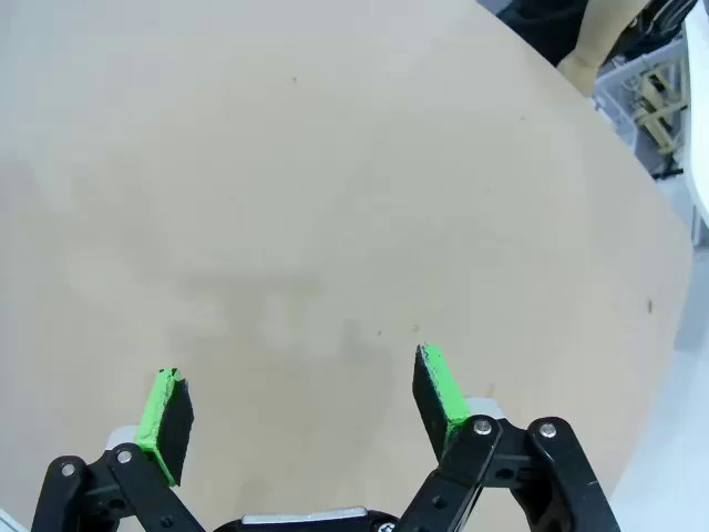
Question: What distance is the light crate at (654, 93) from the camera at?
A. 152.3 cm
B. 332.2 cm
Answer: A

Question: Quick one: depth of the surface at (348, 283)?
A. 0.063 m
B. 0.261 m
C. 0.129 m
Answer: B

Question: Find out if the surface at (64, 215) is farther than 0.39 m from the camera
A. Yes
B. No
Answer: B

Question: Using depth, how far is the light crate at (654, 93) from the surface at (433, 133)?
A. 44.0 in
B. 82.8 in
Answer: B

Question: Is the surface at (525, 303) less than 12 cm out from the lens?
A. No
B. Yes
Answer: A

